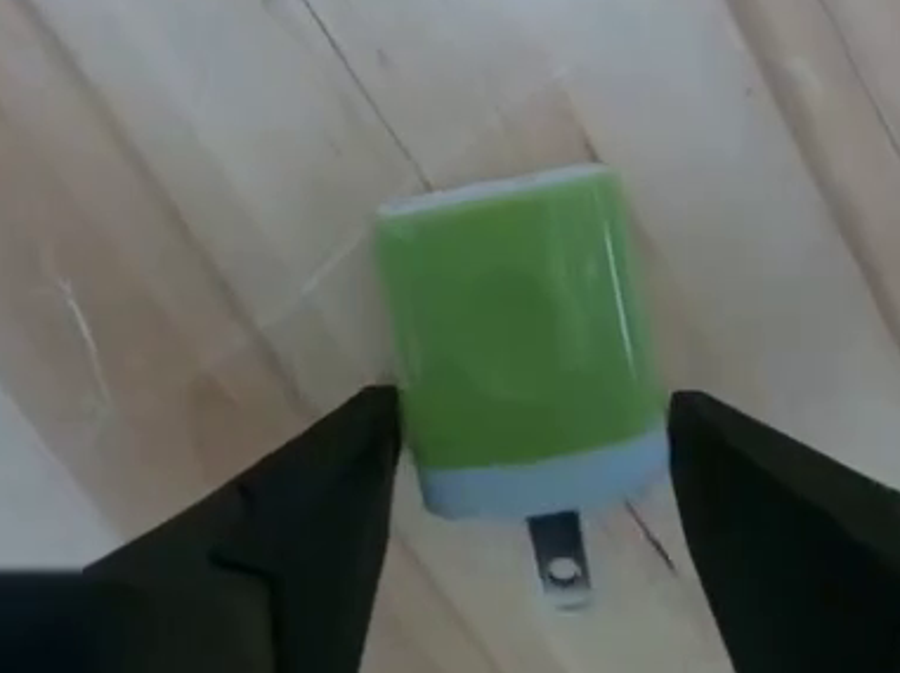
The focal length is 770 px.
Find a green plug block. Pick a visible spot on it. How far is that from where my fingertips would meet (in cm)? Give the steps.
Where the fingertips would meet: at (534, 420), depth: about 10.9 cm
Green plug block: at (504, 258), depth: about 8.8 cm
Ahead = object depth - fingertip depth = 8.8 - 10.9 = -2.1 cm
Right of the fingertips: about -0.5 cm
Down from the fingertips: about -2.2 cm
Total distance = sqrt(ahead^2 + right^2 + down^2) = sqrt((-2.1)^2 + (-0.5)^2 + (-2.2)^2) = 3.1 cm
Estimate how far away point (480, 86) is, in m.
0.10
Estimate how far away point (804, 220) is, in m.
0.10
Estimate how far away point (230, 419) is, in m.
0.10
